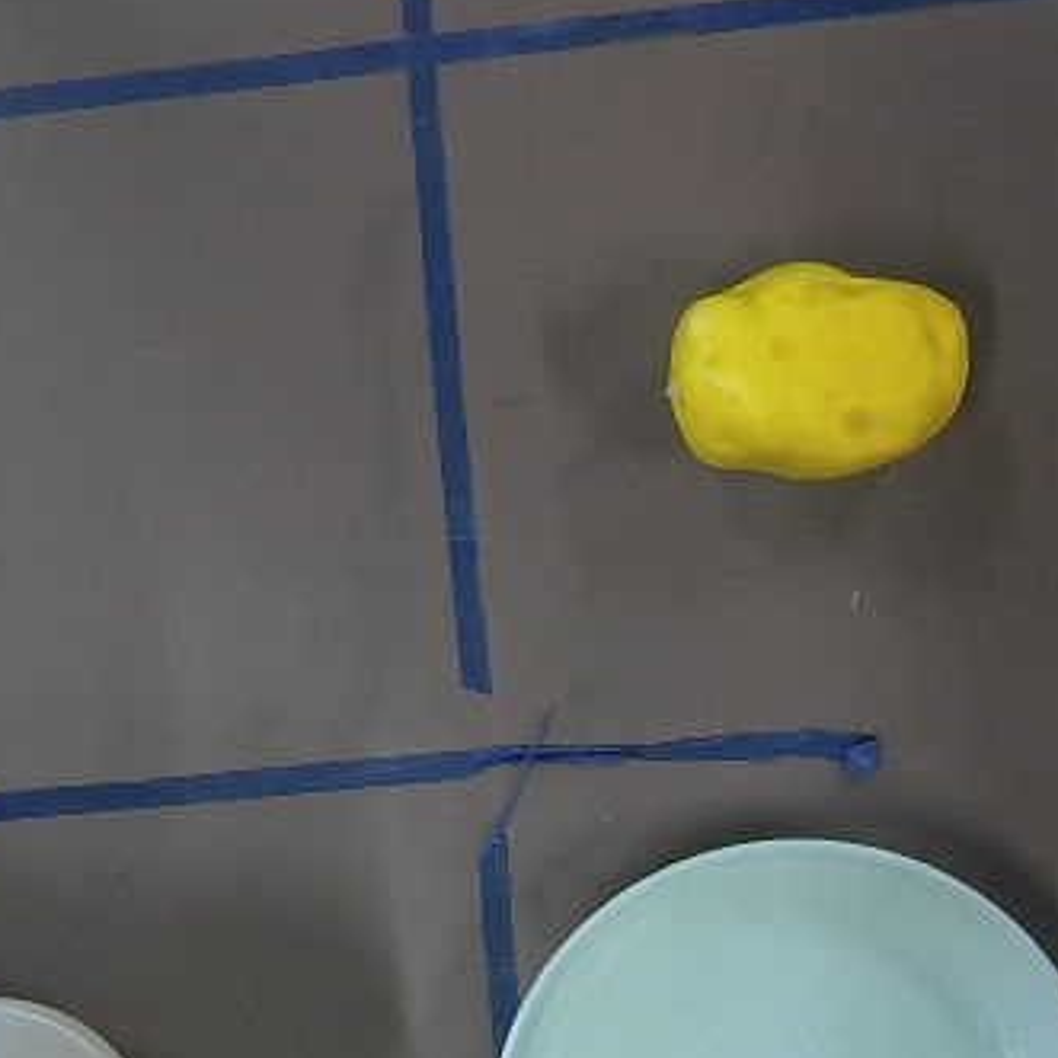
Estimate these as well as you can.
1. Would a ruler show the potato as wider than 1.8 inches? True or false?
True
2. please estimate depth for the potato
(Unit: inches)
17.1 inches
